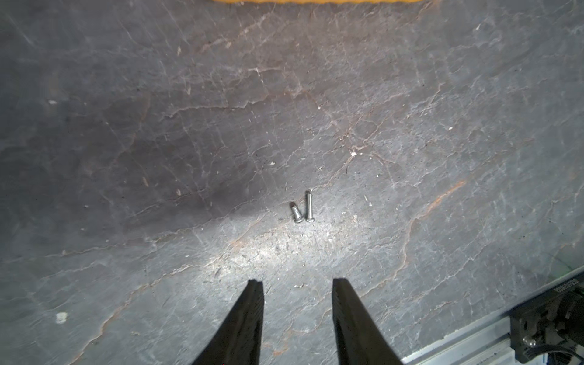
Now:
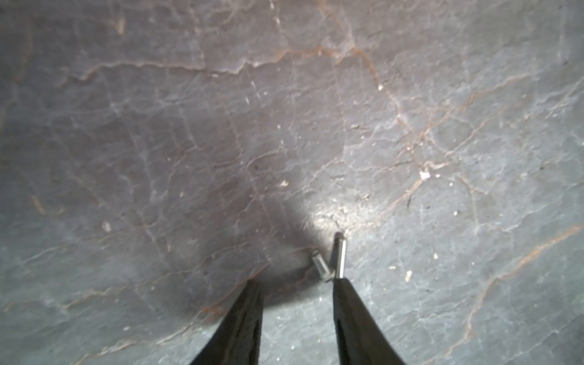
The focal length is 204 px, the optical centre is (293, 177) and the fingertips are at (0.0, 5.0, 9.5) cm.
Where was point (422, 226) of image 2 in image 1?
[357, 185]
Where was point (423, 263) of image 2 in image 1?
[363, 209]
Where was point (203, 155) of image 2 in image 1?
[228, 150]
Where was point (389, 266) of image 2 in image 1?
[341, 212]
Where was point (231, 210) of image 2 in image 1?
[245, 180]
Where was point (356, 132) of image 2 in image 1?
[309, 132]
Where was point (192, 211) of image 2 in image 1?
[223, 181]
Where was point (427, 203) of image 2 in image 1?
[358, 171]
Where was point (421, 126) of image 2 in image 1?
[346, 126]
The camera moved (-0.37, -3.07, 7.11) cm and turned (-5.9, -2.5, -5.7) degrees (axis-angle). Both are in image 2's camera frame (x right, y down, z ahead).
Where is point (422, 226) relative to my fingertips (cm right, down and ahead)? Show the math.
Same point in image 1: (357, 185)
Lens distortion: small
With the camera's turn undone = (357, 185) rotated by (5.9, 2.5, 5.7) degrees = (367, 171)
Disparity in x = 367 - 422 = -55 px
Pixels from centre = 367 - 293 = 74 px
Depth = (focal length * move right - pixels from centre * move ahead) / disparity = (204 * (-0.37) - 74 * 7.11) / (-55) = (-75.48 - 526.14) / (-55) = -601.62 / (-55) = 10.9 cm
Right of the camera ~ 6.8 cm
Down from the camera ~ 2.5 cm
Offset = (right, down, depth) - fingertips = (6.8, 2.5, 10.9) - (0.0, 5.0, 9.5) = (6.8, -2.5, 1.4) cm
Between the fingers? no
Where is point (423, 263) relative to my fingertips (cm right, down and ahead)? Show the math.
Same point in image 1: (363, 209)
Lens distortion: small
With the camera's turn undone = (363, 209) rotated by (5.9, 2.5, 5.7) degrees = (370, 195)
Disparity in y = 195 - 263 = -68 px
Pixels from centre = 195 - 177 = 18 px
Depth = (focal length * move down - pixels from centre * move ahead) / disparity = (204 * (-3.07) - 18 * 7.11) / (-68) = (-626.28 - 127.98) / (-68) = -754.26 / (-68) = 11.1 cm
Right of the camera ~ 7.1 cm
Down from the camera ~ 4.4 cm
Offset = (right, down, depth) - fingertips = (7.1, 4.4, 11.1) - (0.0, 5.0, 9.5) = (7.1, -0.6, 1.6) cm
Between the fingers? no
